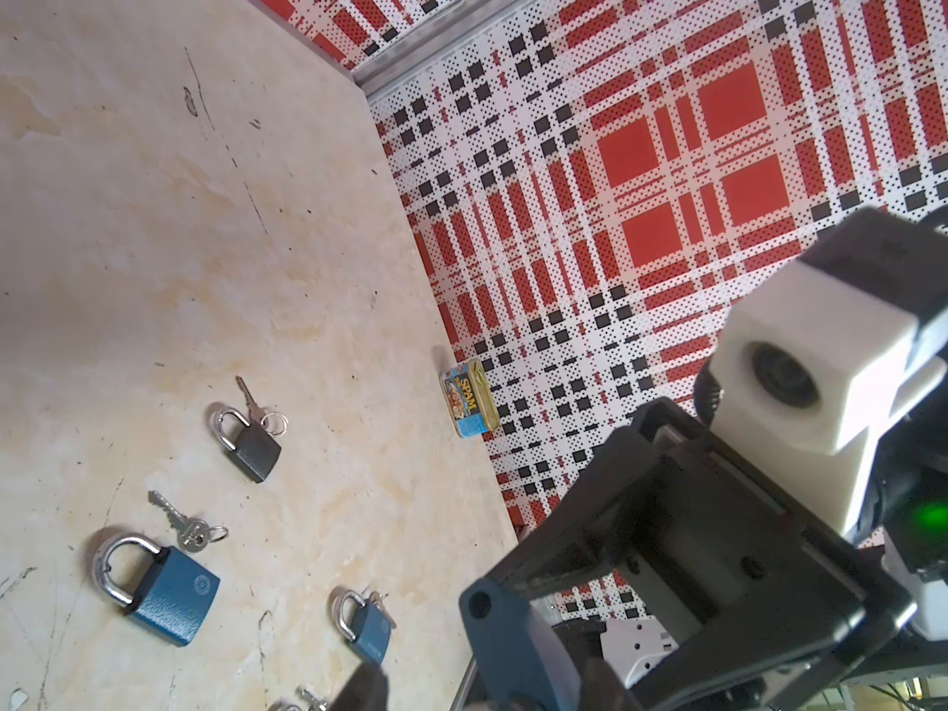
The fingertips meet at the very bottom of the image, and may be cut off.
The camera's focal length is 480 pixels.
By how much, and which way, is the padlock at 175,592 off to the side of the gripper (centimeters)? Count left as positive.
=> +16.1
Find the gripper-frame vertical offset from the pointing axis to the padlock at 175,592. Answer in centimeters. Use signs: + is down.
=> +10.1
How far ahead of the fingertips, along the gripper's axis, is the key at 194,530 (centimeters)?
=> 16.5
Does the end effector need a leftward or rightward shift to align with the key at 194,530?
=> left
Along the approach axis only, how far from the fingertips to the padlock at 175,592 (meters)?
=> 0.127
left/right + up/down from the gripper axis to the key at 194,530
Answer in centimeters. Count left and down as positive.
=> (+16.9, +9.4)
